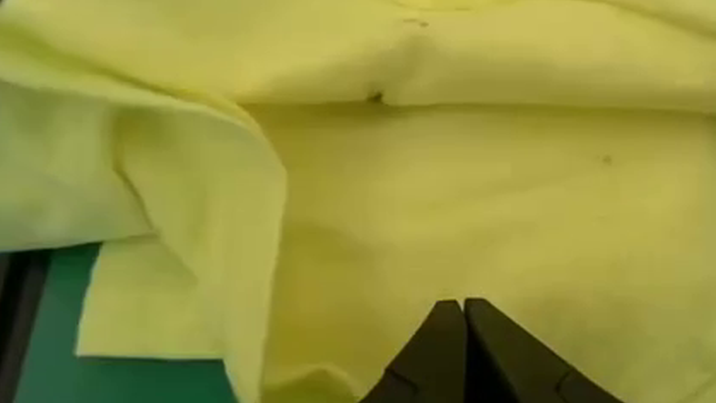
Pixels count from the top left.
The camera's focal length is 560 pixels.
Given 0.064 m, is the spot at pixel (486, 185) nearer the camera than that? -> No.
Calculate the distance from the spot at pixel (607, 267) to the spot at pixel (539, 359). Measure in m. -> 0.059 m.
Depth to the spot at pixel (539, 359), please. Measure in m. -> 0.074 m.
